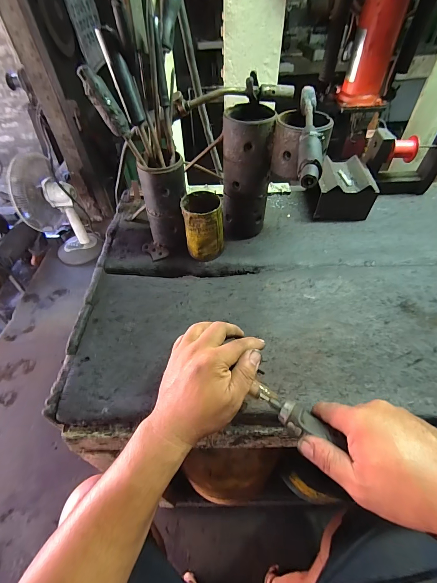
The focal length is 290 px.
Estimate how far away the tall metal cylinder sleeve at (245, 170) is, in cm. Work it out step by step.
Edge pixels: (250, 102), (243, 239)
True size across the view ≈ 27.4 cm
Apparent size = √((250 − 243)² + (239 − 102)²) = 137 px
Distance from the camera = focal length × true size / apparent size = 290 × 27.4 / 137 = 58.0 cm
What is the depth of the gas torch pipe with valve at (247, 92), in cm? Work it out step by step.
Edge pixels: (172, 109), (293, 85)
True size across the view ≈ 21.7 cm
Apparent size = √((293 − 172)² + (109 − 85)²) = 123 px
Distance from the camera = focal length × true size / apparent size = 290 × 21.7 / 123 = 51.2 cm
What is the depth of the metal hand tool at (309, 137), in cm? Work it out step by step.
Edge pixels: (313, 87), (309, 188)
True size across the view ≈ 14.8 cm
Apparent size = √((313 − 309)² + (188 − 87)²) = 101 px
Distance from the camera = focal length × true size / apparent size = 290 × 14.8 / 101 = 42.5 cm
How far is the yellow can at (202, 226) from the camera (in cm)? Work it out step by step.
Edge pixels: (198, 191), (210, 261)
True size across the view ≈ 14.1 cm
Apparent size = √((210 − 198)² + (261 − 191)²) = 71 px
Distance from the camera = focal length × true size / apparent size = 290 × 14.1 / 71 = 57.6 cm
